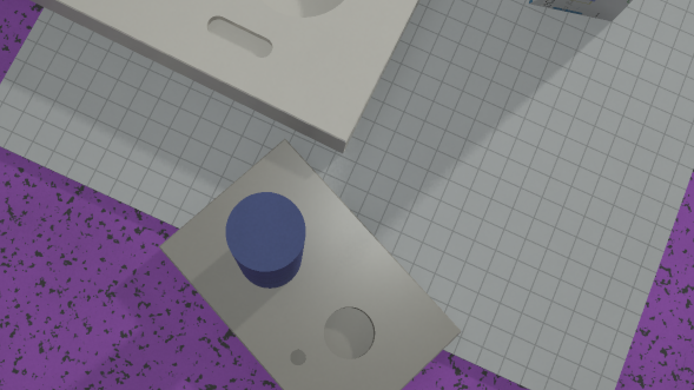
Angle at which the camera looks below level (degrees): 79
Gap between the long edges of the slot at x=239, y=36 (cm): 0.9
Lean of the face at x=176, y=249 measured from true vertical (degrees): 90
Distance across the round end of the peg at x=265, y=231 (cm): 2.5
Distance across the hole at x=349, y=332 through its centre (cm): 2.0
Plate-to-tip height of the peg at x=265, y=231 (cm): 7.0
